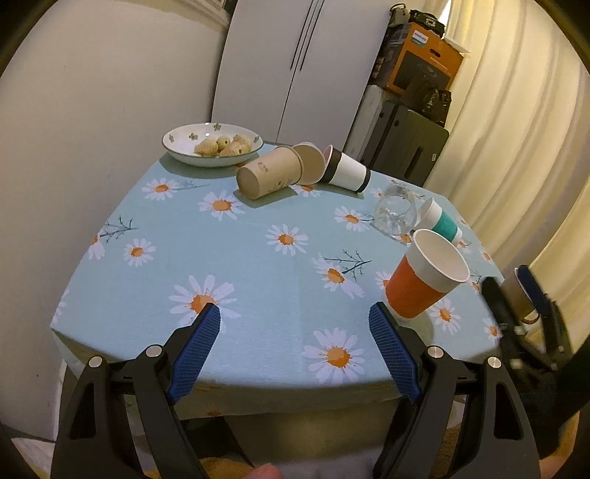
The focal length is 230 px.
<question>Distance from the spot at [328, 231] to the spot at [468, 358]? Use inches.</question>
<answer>around 10.8 inches</answer>
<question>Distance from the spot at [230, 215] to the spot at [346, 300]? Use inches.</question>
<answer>around 7.2 inches</answer>
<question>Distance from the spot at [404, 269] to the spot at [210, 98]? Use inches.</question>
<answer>around 64.5 inches</answer>
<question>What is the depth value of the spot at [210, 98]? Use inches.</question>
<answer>around 49.4 inches</answer>
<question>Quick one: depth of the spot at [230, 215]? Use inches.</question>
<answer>around 11.5 inches</answer>
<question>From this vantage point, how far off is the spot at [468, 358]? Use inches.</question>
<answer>around 8.4 inches</answer>
